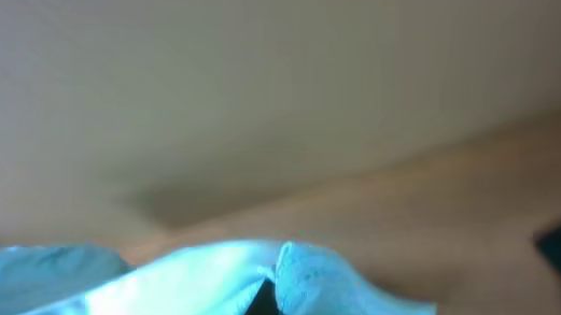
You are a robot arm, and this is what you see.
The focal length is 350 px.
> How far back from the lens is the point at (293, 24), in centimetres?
Around 36.7 centimetres
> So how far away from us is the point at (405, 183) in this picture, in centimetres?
Around 56.2 centimetres
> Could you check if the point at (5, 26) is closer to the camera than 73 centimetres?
Yes
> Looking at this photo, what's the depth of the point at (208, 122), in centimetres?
Around 49.4 centimetres
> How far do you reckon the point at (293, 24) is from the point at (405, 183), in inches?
Around 12.9 inches
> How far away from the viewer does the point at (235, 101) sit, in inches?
Around 18.2 inches
